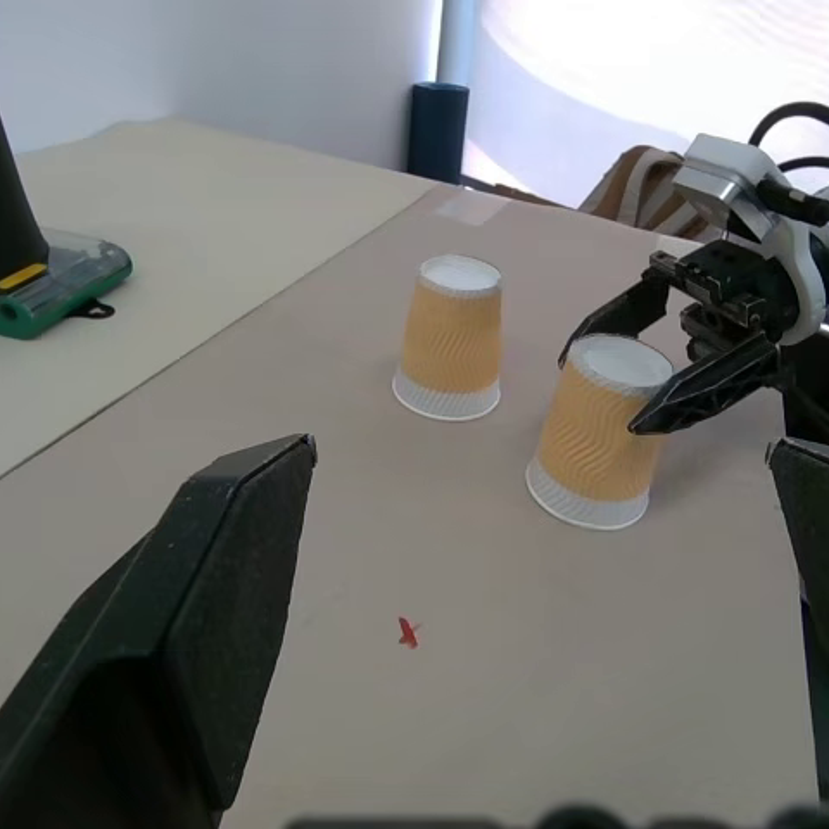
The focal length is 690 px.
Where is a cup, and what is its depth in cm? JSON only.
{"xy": [589, 474], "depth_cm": 34.4}
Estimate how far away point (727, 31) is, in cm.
118.2
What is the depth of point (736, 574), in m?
0.340
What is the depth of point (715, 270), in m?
0.348
